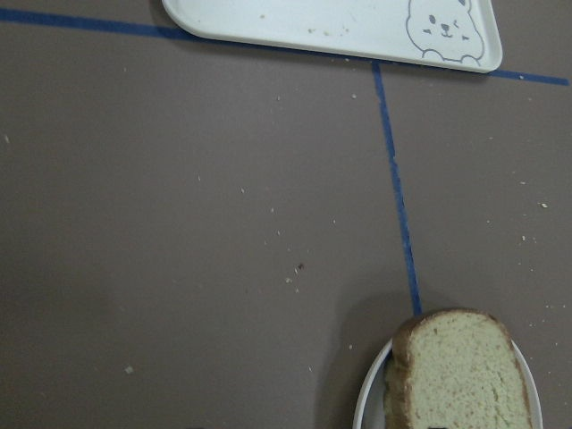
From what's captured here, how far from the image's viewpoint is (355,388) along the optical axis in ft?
1.095

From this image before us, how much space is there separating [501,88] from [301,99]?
27.0 centimetres

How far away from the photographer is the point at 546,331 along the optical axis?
440 mm

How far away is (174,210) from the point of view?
299 millimetres

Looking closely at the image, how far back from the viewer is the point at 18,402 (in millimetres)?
242

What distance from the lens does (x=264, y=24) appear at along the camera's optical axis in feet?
1.164

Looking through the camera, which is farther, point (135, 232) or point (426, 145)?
point (426, 145)

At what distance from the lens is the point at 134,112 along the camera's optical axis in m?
0.299

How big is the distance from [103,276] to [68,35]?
6.69 inches

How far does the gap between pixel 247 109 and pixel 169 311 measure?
168 millimetres

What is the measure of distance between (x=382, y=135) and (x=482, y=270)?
6.67 inches

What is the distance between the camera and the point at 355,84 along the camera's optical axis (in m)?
0.390

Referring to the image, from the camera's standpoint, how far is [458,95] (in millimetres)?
448

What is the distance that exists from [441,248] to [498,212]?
0.312ft

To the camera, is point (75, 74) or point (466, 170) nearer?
point (75, 74)

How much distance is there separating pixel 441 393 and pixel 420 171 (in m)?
0.202

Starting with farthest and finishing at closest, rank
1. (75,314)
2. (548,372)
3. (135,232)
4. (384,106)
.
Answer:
1. (548,372)
2. (384,106)
3. (135,232)
4. (75,314)

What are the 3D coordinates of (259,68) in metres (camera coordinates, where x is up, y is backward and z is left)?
(0.125, -0.349, 0.022)

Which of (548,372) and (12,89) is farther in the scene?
(548,372)

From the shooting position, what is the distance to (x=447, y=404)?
299mm

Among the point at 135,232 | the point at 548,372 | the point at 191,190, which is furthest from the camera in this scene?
the point at 548,372

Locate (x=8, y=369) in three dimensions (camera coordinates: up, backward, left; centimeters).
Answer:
(-8.9, -24.2, 16.3)

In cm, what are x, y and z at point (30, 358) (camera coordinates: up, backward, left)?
(-8.5, -24.7, 15.3)
